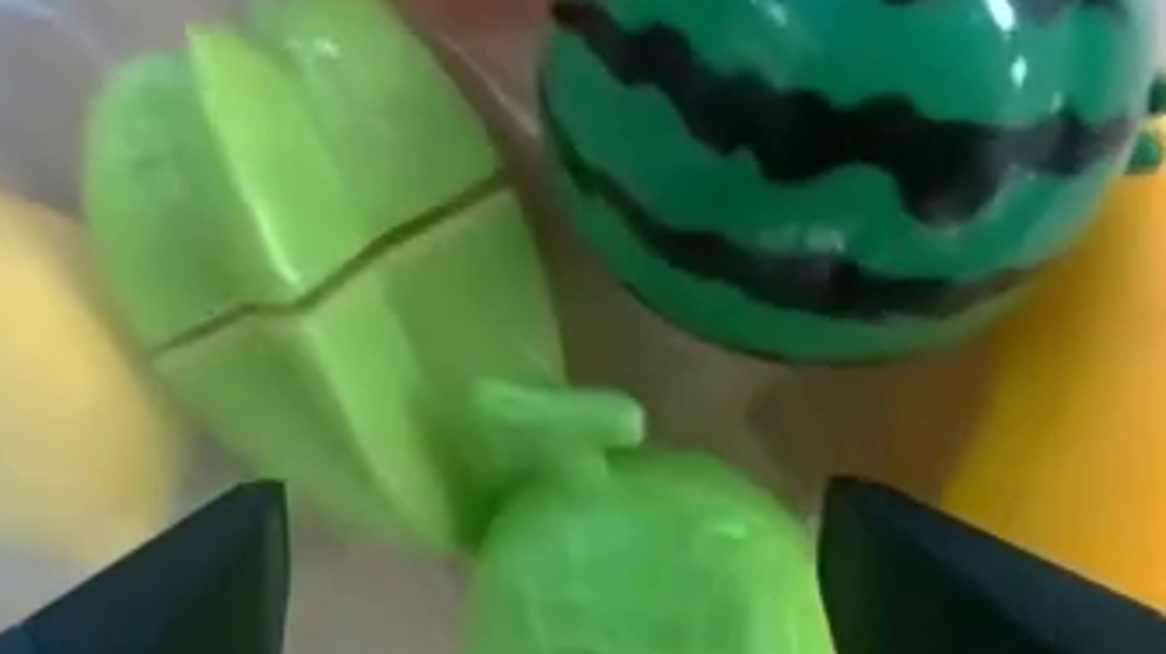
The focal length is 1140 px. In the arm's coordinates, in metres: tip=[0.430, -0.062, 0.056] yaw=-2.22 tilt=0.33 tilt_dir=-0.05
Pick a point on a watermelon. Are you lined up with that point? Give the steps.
Watermelon: at (852, 68)
Going straight down, the gripper lands at: (576, 477)
Offset right in the picture ≈ 0.025 m
Offset up in the picture ≈ 0.042 m
Picture right, in the arm's axes = (cos(yaw), sin(yaw)) = (cos(-2.22), sin(-2.22)) = (-0.605, -0.797)
Picture up, in the arm's axes = (-sin(yaw), cos(yaw)) = (0.797, -0.605)
Move = offset right × picture right + offset up × picture up = 0.025 × (-0.605, -0.797) + 0.042 × (0.797, -0.605) = (0.018, -0.045) m
Goal = tip + move = (0.430, -0.062) + (0.018, -0.045) = (0.448, -0.107) m
Length of the move = √(0.018² + (-0.045)²) = 0.048 m
Lined up (within 0.02 m)? 0.048 ≥ 0.02, so no
